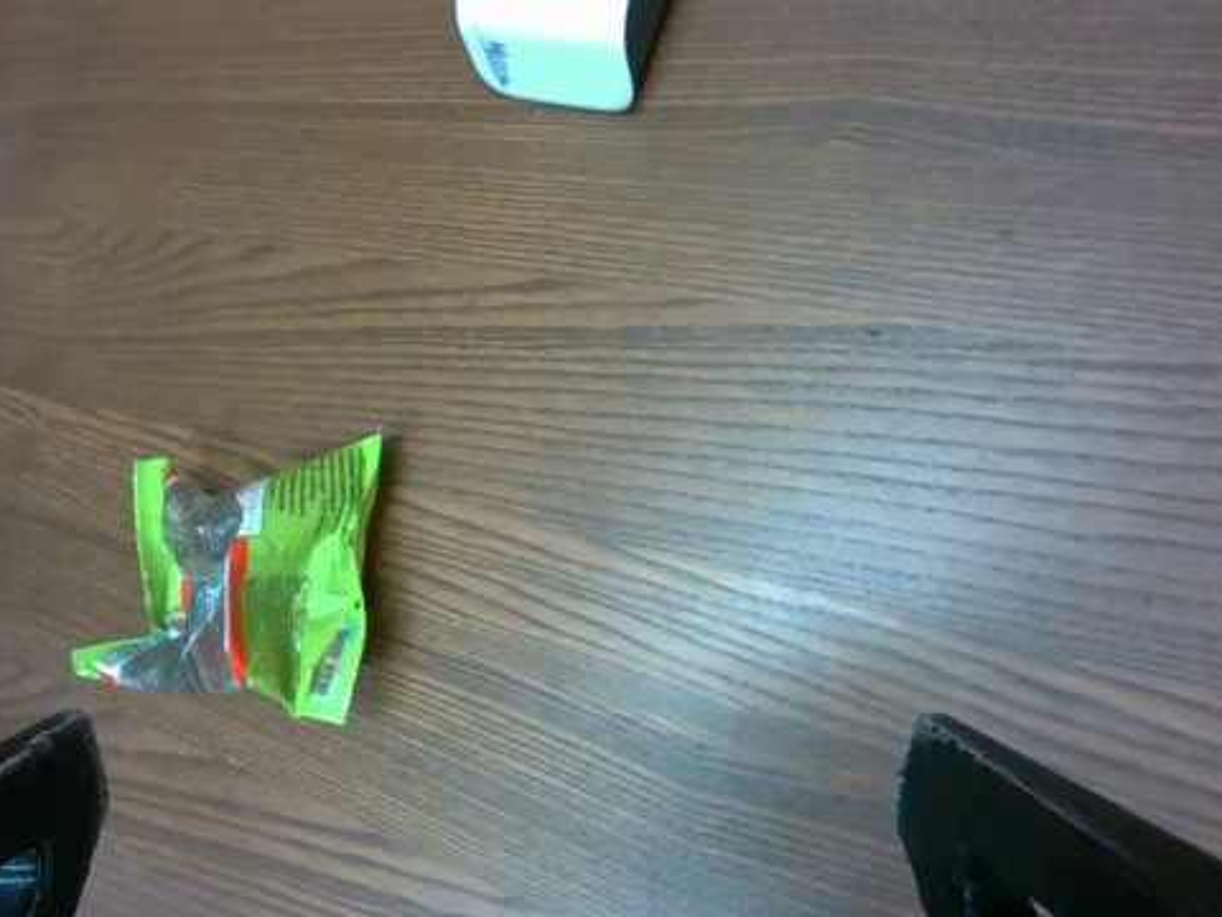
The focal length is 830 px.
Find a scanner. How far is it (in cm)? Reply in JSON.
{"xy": [556, 47], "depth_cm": 38.6}
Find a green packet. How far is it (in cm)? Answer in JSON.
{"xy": [255, 584], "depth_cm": 38.9}
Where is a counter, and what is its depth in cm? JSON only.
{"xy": [838, 459], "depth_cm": 34.9}
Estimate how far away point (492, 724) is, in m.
0.386
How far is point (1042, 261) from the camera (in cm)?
33.4
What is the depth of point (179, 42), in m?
0.558
